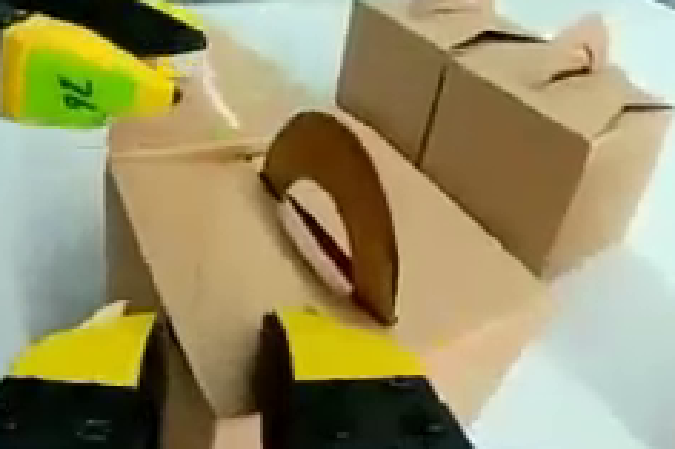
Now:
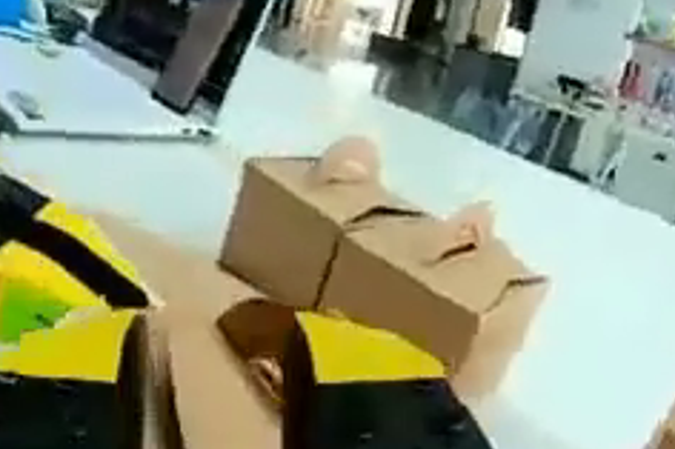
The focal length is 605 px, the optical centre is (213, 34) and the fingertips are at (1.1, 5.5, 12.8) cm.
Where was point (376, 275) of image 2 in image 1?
[483, 101]
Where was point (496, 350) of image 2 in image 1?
[620, 194]
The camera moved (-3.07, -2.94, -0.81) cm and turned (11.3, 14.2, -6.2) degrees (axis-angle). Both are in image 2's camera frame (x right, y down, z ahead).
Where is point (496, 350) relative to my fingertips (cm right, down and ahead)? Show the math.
Same point in image 1: (620, 194)
Lens distortion: too large to triangulate
Depth by eye ~ 26.9 cm
Right of the camera ~ 15.3 cm
Down from the camera ~ 17.2 cm
Offset = (right, down, depth) - fingertips = (15.3, 17.2, 26.9) - (1.1, 5.5, 12.8) = (14.2, 11.7, 14.1) cm
Between the fingers? no
